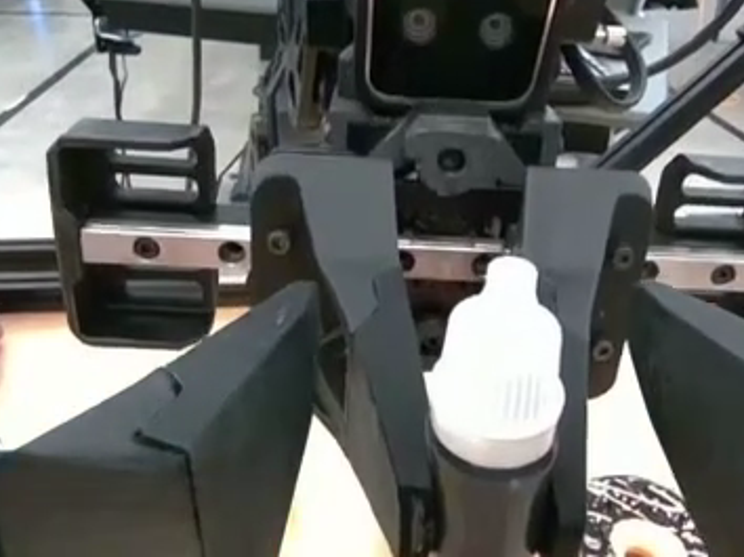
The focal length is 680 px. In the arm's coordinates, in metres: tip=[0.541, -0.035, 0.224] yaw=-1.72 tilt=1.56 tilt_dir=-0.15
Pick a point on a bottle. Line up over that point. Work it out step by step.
Bottle: at (499, 389)
Spot straight below the gripper: (472, 304)
Offset right in the image: about 0.002 m
Offset up in the image: about -0.022 m
Image right, in the arm's axes = (cos(yaw), sin(yaw)) = (cos(-1.72), sin(-1.72)) = (-0.149, -0.989)
Image up, in the arm's axes = (-sin(yaw), cos(yaw)) = (0.989, -0.149)
Move = offset right * image right + offset up * image up = 0.002 * (-0.149, -0.989) + (-0.022) * (0.989, -0.149) = (-0.022, 0.001) m
Target = tip + move = (0.541, -0.035) + (-0.022, 0.001) = (0.519, -0.034) m
Distance to move = sqrt((-0.022)^2 + 0.001^2) = 0.022 m
Lined up to begin with (within 0.02 m)? 0.022 >= 0.02, so no
